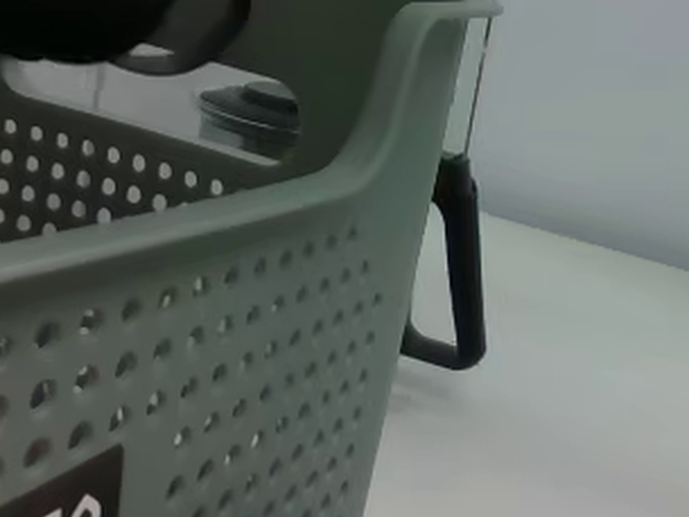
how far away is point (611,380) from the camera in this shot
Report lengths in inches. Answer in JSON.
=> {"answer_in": 25.8}
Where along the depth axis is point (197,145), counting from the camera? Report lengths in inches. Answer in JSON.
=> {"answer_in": 16.7}
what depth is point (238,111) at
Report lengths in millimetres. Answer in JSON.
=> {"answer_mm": 563}
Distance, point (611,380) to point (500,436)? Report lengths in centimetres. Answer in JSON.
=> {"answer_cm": 10.5}
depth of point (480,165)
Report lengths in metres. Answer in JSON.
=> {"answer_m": 0.960}
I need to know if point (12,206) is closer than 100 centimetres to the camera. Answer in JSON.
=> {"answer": true}
